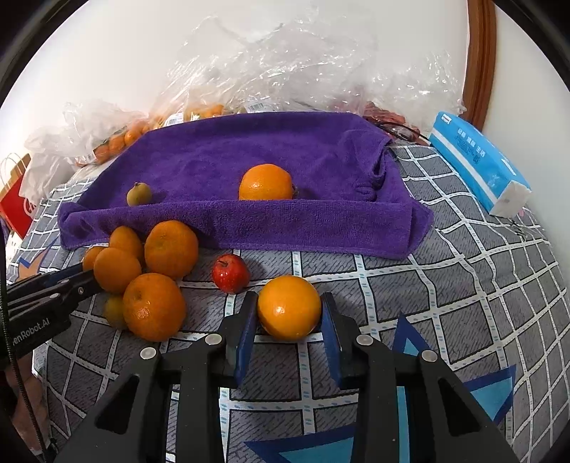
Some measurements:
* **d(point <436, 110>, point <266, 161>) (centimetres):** 35.8
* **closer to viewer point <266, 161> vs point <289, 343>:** point <289, 343>
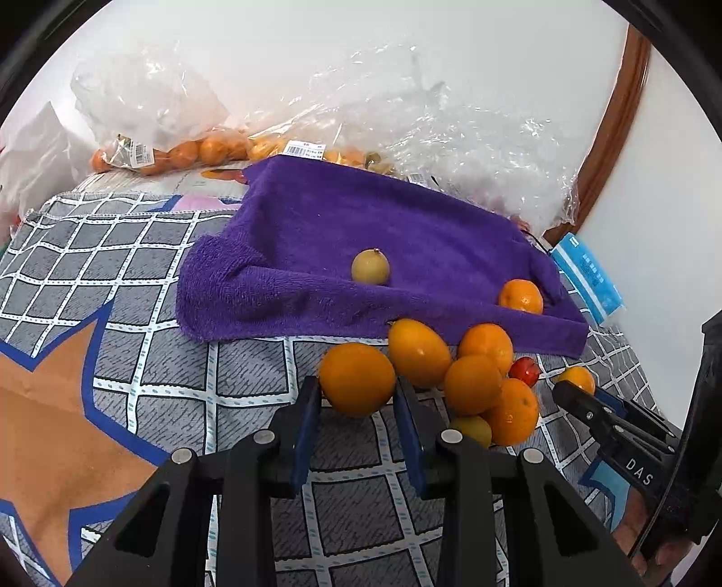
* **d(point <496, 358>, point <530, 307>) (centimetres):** 7.8
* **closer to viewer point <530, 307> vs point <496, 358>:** point <496, 358>
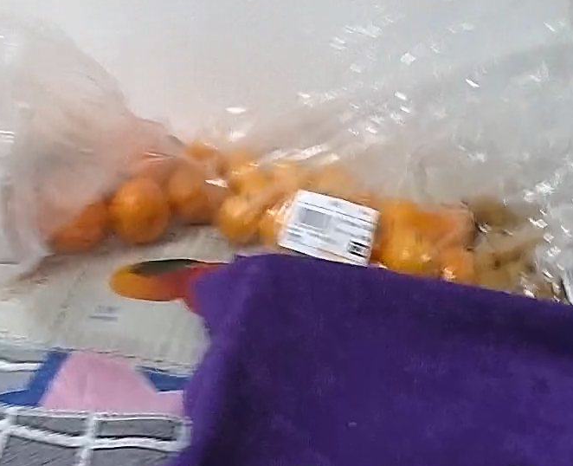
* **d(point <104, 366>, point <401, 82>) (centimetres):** 22.3
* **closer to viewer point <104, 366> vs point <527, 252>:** point <104, 366>
